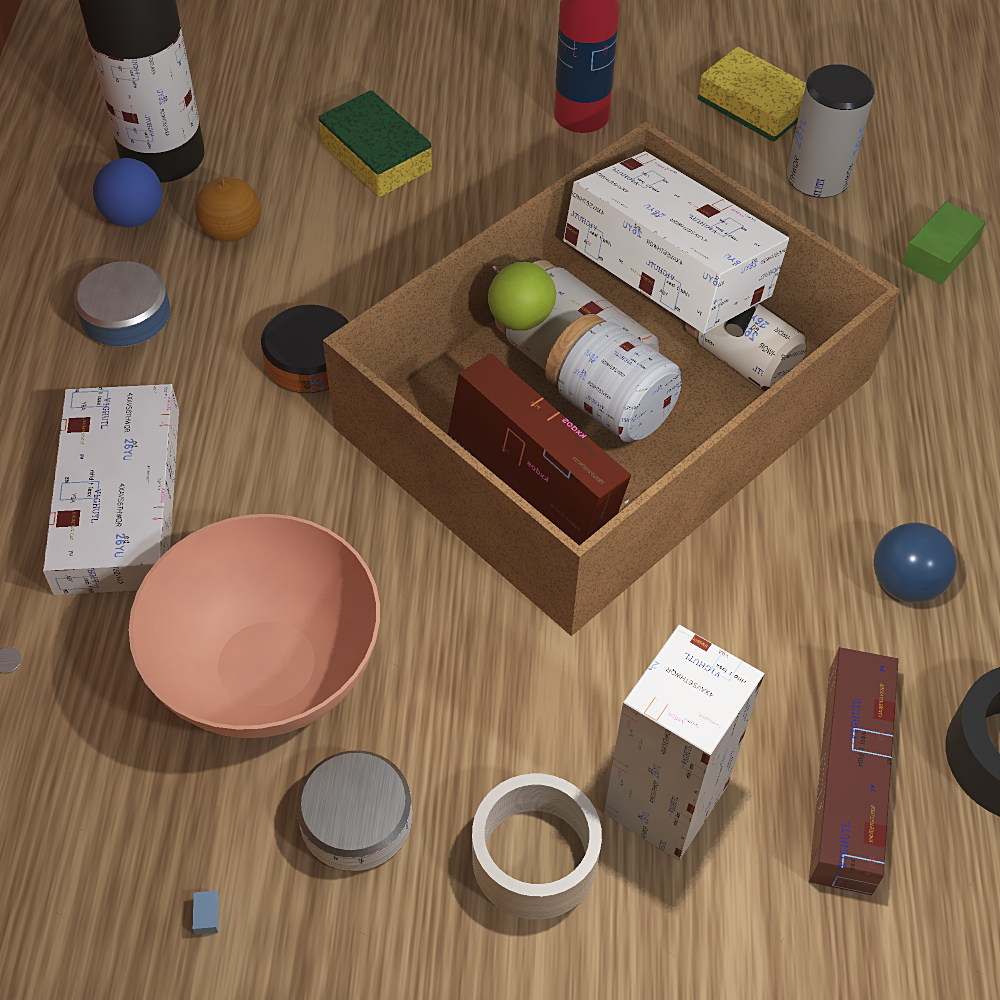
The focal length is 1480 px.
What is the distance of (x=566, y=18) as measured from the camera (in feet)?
4.81

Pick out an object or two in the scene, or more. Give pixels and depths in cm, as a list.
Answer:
- box (535, 449): 119.9 cm
- bowl (255, 625): 121.2 cm

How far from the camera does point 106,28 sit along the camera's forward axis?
53.78 inches

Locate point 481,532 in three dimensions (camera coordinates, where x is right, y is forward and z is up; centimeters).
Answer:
(-1.5, 122.7, -2.7)

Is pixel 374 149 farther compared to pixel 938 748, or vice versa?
pixel 374 149

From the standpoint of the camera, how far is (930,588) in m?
1.19

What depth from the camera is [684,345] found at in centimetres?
139.5

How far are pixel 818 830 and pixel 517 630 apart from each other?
0.947 ft

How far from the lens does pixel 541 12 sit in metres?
1.69

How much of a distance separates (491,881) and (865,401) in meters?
0.59

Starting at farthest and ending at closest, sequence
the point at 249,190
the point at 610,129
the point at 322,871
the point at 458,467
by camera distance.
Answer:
the point at 610,129 → the point at 249,190 → the point at 458,467 → the point at 322,871

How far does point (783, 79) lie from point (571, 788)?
2.814ft

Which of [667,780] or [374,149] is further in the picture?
[374,149]

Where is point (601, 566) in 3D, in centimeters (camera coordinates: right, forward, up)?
(8.0, 116.4, -5.2)

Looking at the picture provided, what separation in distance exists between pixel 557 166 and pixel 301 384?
1.292ft

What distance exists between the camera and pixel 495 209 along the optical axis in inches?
59.13

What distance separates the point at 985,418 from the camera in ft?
4.44

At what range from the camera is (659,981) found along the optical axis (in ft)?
3.45
